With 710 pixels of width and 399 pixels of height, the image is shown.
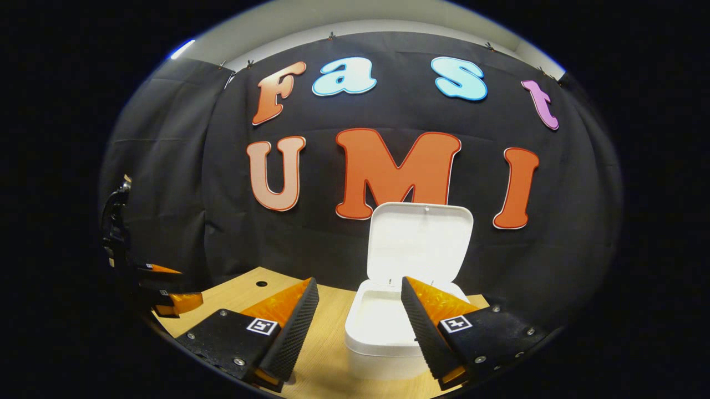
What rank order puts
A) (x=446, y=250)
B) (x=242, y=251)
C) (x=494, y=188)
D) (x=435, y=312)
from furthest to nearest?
1. (x=242, y=251)
2. (x=494, y=188)
3. (x=446, y=250)
4. (x=435, y=312)

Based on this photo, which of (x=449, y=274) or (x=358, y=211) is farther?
(x=358, y=211)

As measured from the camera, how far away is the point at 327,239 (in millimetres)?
529

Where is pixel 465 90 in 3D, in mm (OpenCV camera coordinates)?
(311, -370, 330)

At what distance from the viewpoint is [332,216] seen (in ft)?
1.657

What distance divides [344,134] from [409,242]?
34.2 centimetres

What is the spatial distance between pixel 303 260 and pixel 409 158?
1.662ft

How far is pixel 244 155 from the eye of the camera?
0.571m

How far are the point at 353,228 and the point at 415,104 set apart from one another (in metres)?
0.427

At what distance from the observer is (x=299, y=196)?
0.519 meters

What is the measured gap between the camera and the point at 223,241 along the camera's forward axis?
59.1 centimetres

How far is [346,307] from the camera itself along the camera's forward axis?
1.669ft

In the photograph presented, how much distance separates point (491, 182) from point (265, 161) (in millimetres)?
695

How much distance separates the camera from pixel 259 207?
58.3 centimetres

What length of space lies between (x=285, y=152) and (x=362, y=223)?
337mm

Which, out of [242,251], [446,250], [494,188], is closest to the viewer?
[446,250]

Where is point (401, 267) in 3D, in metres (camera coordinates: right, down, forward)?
(0.082, 0.131, 0.299)

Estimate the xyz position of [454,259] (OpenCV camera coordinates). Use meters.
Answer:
(0.180, 0.115, 0.278)

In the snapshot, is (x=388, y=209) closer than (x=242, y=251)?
Yes

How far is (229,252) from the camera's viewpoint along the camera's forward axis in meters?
0.608

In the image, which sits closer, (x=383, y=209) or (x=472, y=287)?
(x=383, y=209)

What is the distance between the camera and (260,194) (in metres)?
0.563

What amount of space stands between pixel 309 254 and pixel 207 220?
0.484 metres
